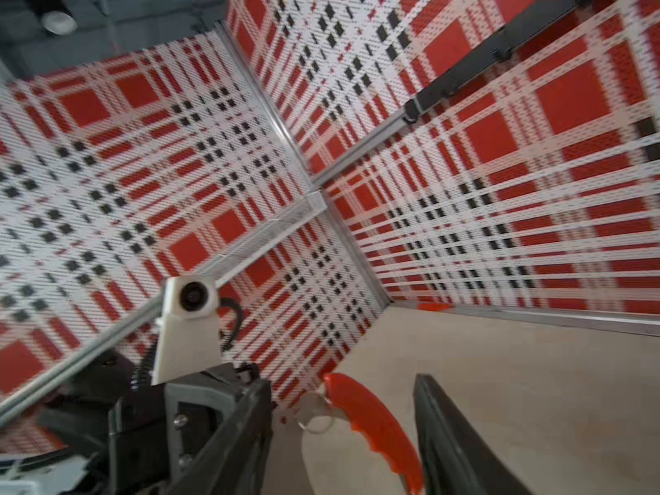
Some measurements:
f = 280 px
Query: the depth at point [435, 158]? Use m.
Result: 0.560m
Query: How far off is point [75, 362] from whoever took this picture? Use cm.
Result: 59.8cm
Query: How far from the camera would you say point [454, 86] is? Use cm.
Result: 43.0cm
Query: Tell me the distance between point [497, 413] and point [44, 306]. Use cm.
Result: 87.1cm
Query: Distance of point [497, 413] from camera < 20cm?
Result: No
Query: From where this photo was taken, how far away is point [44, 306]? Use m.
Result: 0.596m
